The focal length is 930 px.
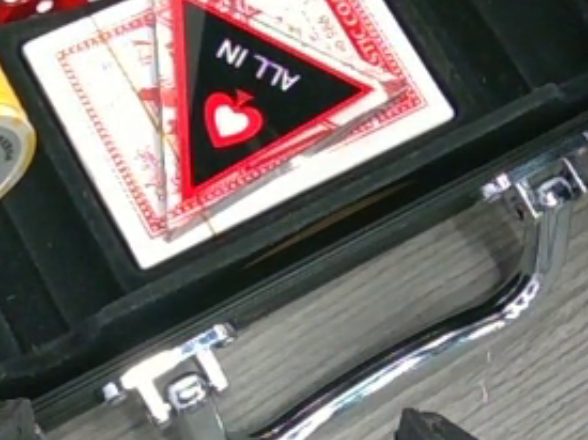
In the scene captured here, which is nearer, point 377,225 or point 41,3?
point 377,225

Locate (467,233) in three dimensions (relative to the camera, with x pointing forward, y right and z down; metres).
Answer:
(0.262, 0.048, 0.004)

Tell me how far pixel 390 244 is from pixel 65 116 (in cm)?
8.6

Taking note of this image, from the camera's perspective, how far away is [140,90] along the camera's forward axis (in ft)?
0.753

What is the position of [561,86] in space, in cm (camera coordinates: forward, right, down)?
(23.9, 6.6, -3.2)

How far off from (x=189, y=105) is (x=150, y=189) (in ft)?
0.072

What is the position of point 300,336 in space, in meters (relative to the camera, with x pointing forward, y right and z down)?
(0.244, 0.001, 0.031)

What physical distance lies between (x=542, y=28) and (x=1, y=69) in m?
0.146

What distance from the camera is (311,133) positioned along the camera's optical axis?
23.0 cm

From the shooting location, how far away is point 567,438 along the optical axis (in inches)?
9.76

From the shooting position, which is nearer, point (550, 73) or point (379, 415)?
point (379, 415)

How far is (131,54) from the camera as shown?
0.232 meters

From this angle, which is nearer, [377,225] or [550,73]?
[377,225]

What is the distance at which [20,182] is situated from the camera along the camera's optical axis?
0.231 meters

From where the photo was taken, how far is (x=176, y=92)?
0.225 m

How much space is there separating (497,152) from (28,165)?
0.382 feet

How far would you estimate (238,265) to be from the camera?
21.2cm

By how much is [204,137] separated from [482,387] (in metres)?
0.100

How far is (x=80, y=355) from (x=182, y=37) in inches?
3.25

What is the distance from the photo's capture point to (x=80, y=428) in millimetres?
226

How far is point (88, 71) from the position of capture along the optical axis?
9.03 inches

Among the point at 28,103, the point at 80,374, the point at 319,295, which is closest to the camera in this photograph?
the point at 80,374

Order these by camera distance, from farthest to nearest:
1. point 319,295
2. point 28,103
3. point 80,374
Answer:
point 319,295 > point 28,103 > point 80,374
